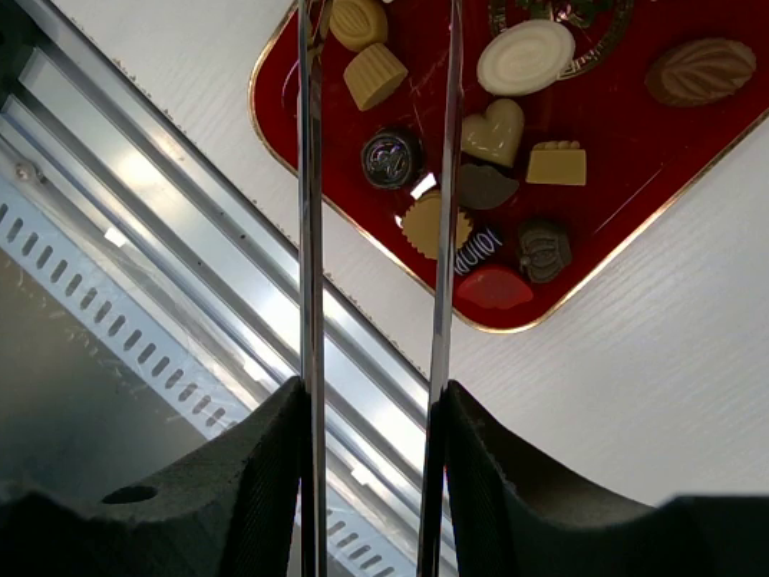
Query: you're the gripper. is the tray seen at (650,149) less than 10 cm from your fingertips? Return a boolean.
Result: False
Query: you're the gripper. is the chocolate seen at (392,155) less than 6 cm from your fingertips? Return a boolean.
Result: False
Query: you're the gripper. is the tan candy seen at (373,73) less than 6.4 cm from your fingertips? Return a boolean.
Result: False
